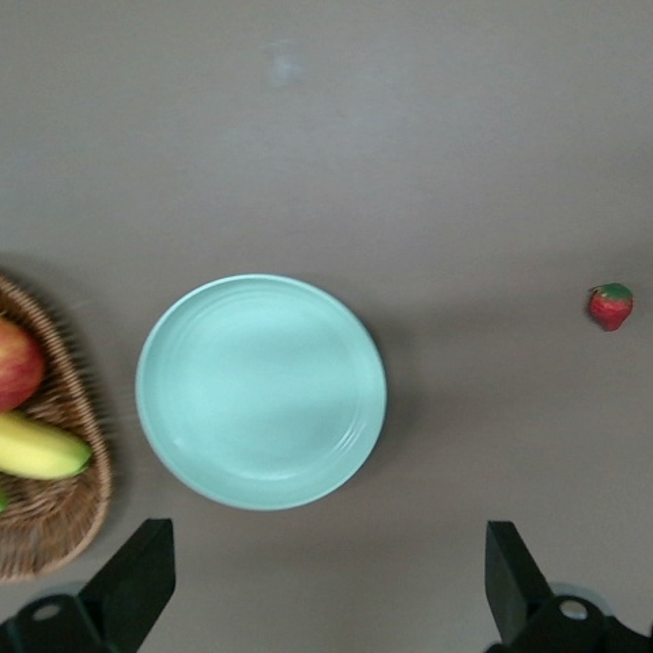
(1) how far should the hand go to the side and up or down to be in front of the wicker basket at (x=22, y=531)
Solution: Left 29.3 centimetres and down 13.9 centimetres.
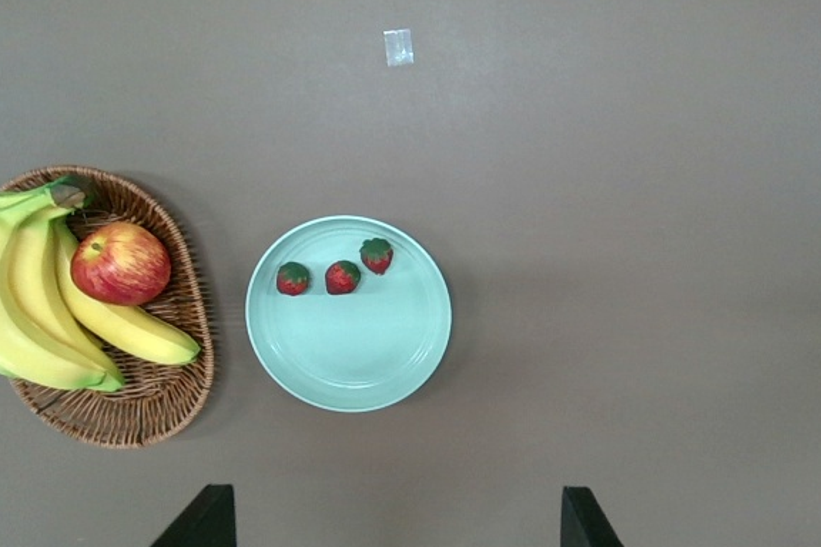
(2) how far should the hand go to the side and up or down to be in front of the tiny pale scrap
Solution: Left 2.4 centimetres and up 25.2 centimetres.
